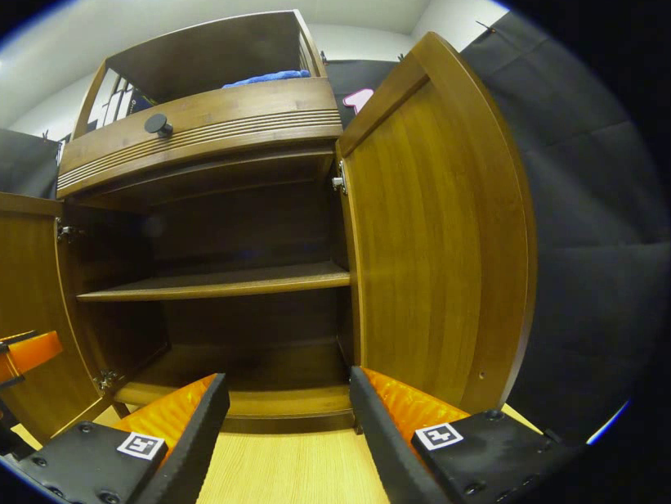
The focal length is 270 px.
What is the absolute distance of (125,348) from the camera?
428 millimetres

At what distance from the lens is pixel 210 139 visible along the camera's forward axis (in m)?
0.336

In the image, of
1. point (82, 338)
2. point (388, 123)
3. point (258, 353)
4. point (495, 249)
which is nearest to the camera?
point (495, 249)

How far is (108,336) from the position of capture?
1.237ft

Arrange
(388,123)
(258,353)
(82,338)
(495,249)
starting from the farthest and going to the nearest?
1. (258,353)
2. (82,338)
3. (388,123)
4. (495,249)

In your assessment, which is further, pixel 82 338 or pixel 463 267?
pixel 82 338

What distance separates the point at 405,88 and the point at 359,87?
3.664 feet

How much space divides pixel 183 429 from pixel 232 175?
1.563ft

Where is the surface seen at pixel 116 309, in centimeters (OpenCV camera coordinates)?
(-50.0, 15.2, 43.4)

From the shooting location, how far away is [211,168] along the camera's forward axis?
36.4 cm

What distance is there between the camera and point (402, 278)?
0.233 metres

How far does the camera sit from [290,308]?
76.0 cm

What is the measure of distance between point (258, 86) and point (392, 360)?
50.2 cm

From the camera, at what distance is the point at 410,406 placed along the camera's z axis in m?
0.091

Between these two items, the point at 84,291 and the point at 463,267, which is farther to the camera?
the point at 84,291

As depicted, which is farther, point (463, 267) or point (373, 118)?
point (373, 118)

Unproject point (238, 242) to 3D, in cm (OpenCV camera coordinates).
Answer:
(-27.8, -3.3, 71.5)

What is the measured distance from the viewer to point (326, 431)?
1.392 ft

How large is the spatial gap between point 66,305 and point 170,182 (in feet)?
1.104

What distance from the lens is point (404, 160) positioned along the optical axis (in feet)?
0.636

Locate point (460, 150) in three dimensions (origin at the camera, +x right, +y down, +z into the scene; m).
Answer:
(0.073, -0.063, 0.125)

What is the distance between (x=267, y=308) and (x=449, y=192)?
0.700m

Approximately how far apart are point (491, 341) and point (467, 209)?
81mm
